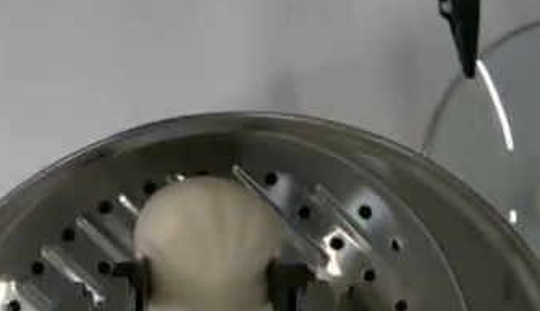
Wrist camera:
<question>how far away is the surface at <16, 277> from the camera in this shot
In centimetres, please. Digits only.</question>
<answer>25</answer>
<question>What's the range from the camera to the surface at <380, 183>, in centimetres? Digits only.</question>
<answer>29</answer>
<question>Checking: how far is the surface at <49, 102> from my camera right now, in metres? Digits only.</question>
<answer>0.39</answer>
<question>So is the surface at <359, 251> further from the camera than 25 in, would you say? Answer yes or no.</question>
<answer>no</answer>
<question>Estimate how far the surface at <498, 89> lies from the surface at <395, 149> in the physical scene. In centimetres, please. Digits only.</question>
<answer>29</answer>
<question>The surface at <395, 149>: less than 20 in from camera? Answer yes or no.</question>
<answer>yes</answer>
